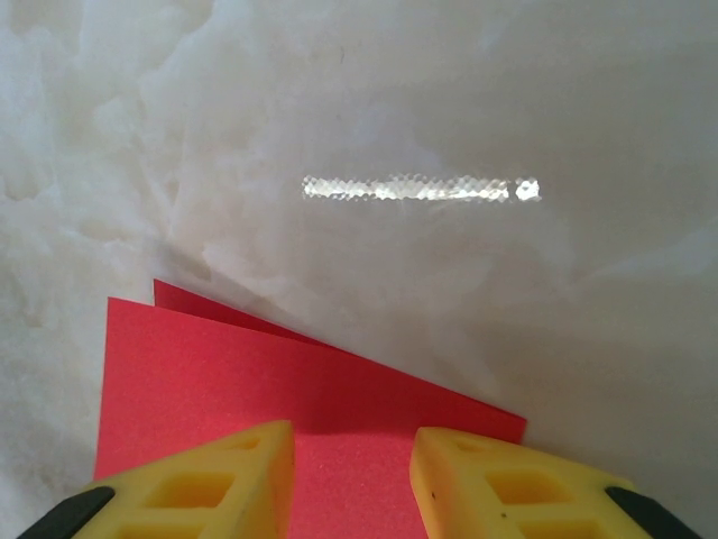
- the spot at (63, 466) depth estimate: 166 mm.
- depth to the spot at (441, 73): 69 mm.
- the spot at (631, 176)-the spot at (20, 236) closer to camera: The spot at (631, 176).
- range delta the spot at (20, 240) minus the spot at (535, 432): 61 mm.
- the spot at (535, 432) to the spot at (63, 466) dist: 175 mm.
